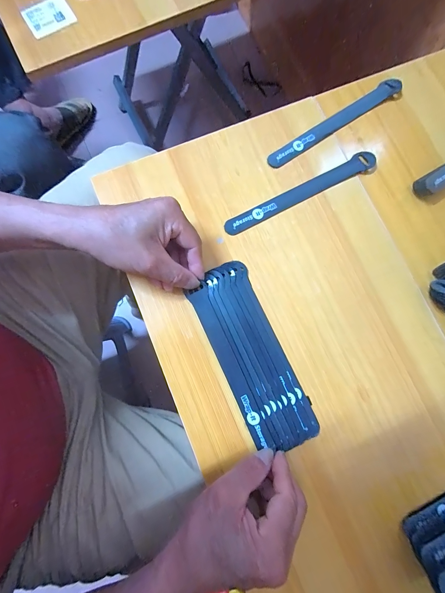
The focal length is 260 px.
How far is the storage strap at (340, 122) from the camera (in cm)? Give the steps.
Endpoints: (268, 163), (401, 81)
Real size ≈ 19.5 cm
Size in the image = √((401 − 268)² + (163 − 81)²) = 156 px
Depth = focal length × real size / size in the image = 260 × 19.5 / 156 = 32.5 cm
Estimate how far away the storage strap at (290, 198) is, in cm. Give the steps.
Endpoints: (224, 229), (375, 157)
Real size ≈ 20.0 cm
Size in the image = √((375 − 224)² + (229 − 157)²) = 167 px
Depth = focal length × real size / size in the image = 260 × 20.0 / 167 = 31.1 cm
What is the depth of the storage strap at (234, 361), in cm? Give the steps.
Endpoints: (204, 279), (283, 449)
Real size ≈ 19.8 cm
Size in the image = √((283 − 204)² + (449 − 279)²) = 187 px
Depth = focal length × real size / size in the image = 260 × 19.8 / 187 = 27.5 cm
